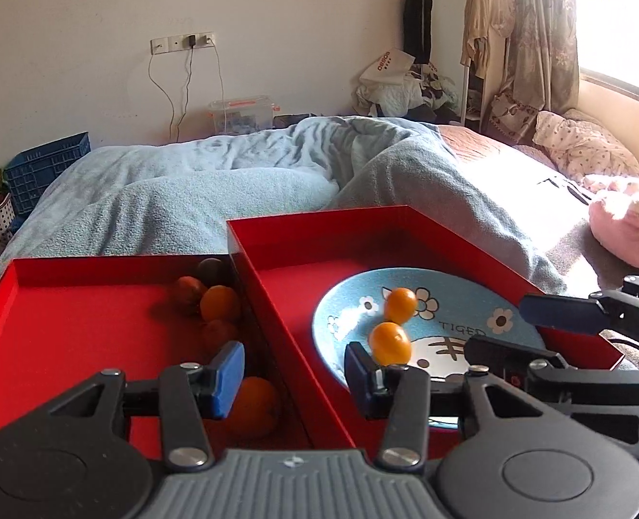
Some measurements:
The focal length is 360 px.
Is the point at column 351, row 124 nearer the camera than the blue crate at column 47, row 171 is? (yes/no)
Yes.
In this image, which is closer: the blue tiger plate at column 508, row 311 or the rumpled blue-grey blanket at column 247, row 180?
blue tiger plate
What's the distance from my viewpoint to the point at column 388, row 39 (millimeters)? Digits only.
2110
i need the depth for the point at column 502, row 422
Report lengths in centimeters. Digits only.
6.4
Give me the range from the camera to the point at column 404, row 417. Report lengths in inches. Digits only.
2.9
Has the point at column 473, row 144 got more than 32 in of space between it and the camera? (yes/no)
Yes.
